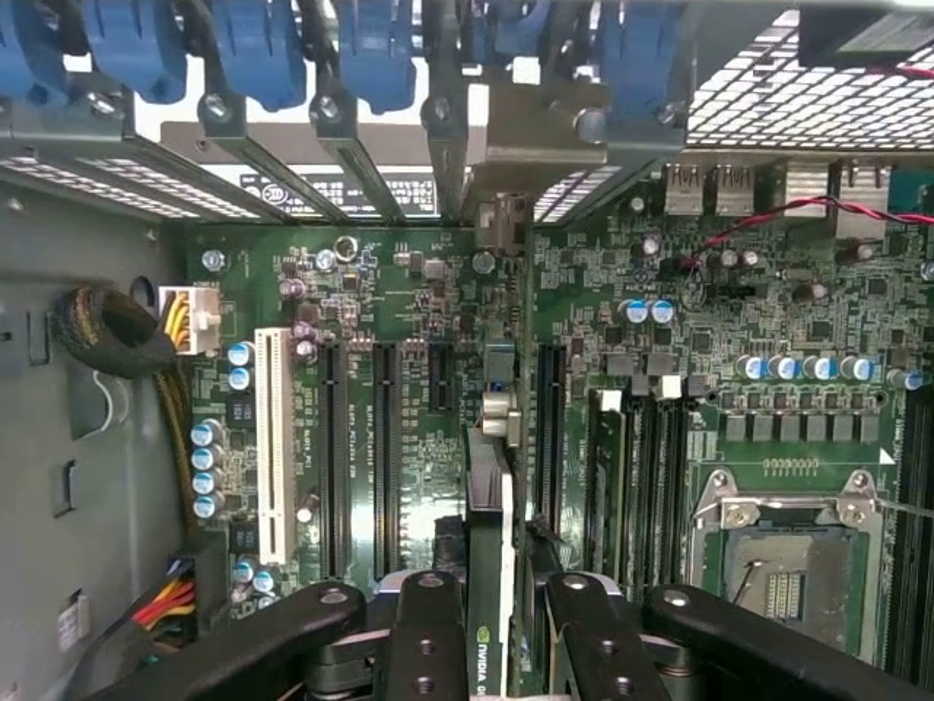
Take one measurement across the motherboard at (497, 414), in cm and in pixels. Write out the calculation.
Actual size ≈ 27.4 cm
Edge pixels: (194, 392), (904, 444)
Apparent size = √((904 - 194)² + (444 - 392)²) = 712 px
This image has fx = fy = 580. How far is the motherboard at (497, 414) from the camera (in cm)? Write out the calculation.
Distance from the camera = focal length × actual size / apparent size = 580 × 27.4 / 712 = 22.3 cm
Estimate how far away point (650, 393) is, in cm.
21.1
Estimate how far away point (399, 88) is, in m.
0.096
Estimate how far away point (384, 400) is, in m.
0.217
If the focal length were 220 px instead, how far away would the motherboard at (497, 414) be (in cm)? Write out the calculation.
Distance from the camera = focal length × actual size / apparent size = 220 × 27.4 / 712 = 8.5 cm
